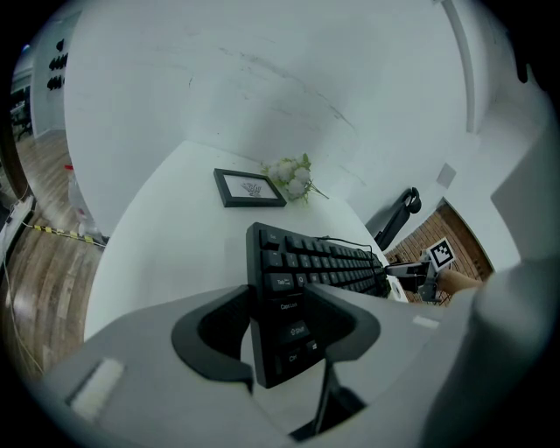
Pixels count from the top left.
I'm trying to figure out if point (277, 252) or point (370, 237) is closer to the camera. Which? point (277, 252)
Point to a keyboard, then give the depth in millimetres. (324, 262), 132 mm
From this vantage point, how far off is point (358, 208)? 800 mm
